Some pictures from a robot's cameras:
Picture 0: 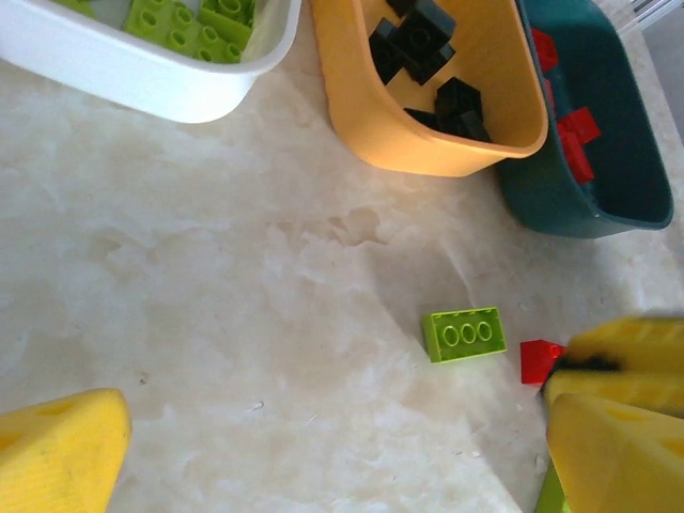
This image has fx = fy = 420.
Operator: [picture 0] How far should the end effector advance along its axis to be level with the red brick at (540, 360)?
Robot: approximately 174 mm
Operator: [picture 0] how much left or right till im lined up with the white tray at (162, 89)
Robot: 85 mm to the left
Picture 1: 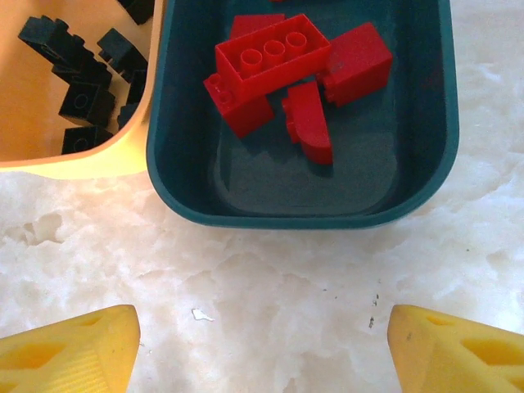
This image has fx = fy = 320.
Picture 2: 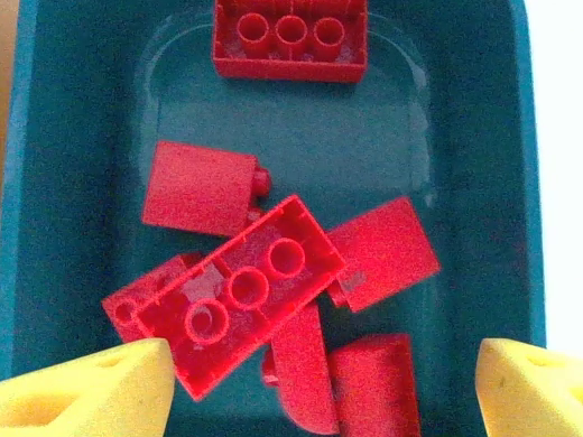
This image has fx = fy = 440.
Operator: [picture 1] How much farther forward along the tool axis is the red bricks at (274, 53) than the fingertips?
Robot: approximately 147 mm
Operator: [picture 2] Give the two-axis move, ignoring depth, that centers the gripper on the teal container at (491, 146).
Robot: 61 mm to the right, 19 mm up
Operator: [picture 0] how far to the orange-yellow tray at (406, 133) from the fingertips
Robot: approximately 189 mm
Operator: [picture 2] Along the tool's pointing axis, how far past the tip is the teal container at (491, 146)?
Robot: approximately 83 mm
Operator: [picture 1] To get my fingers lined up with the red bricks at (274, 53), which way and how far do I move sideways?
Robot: 8 mm to the right
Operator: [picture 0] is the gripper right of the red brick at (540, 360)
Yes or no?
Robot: no
